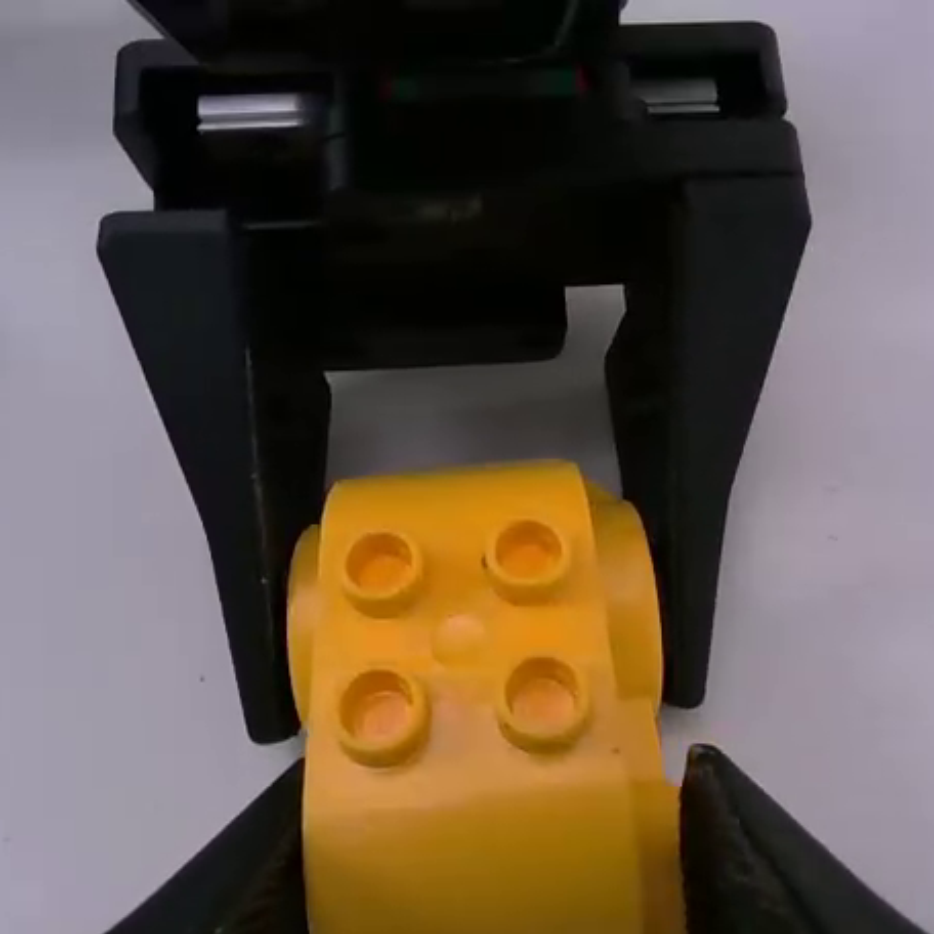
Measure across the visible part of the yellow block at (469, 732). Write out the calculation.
Actual size ≈ 4.5 cm
Endpoints: (308, 744), (654, 719)
Apparent size = √((654 − 308)² + (744 − 719)²) = 347 px
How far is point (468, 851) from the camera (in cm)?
8.6
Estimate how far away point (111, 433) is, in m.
0.185
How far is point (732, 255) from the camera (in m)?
0.112
